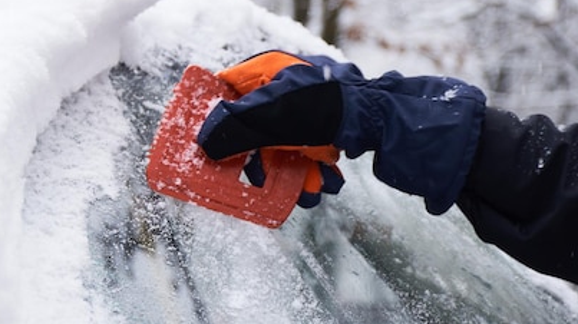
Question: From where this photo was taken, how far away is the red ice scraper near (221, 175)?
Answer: Around 0.769 m

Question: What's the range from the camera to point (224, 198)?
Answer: Around 0.760 m

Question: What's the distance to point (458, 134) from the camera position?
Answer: Around 0.724 m

